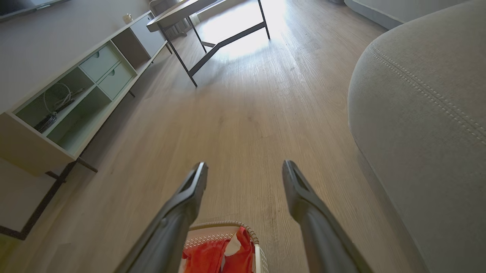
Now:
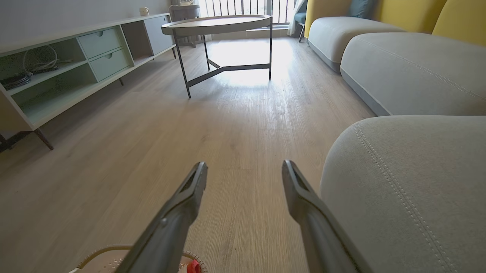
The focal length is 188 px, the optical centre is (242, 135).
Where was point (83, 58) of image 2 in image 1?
[91, 83]
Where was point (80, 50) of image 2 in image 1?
[86, 77]
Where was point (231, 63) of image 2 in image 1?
[224, 37]
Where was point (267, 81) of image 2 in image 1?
[267, 41]
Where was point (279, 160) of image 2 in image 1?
[300, 117]
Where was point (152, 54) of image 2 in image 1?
[149, 57]
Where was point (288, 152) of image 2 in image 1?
[308, 106]
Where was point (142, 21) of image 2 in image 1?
[128, 28]
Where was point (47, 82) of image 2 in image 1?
[70, 116]
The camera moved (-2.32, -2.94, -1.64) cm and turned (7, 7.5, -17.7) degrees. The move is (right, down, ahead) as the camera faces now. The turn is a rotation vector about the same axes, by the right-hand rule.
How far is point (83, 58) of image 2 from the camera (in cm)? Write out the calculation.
Match in image 1: (91, 83)
Lens distortion: small
Corrected for the turn = (91, 83) rotated by (-7, -7.5, 17.7) degrees = (76, 52)
Disparity in x = 76 - 83 = -7 px, too small to triangulate
Depth ~ 118.6 cm
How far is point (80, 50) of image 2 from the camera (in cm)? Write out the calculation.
Match in image 1: (86, 77)
Lens distortion: too large to triangulate
Depth ~ 115.6 cm
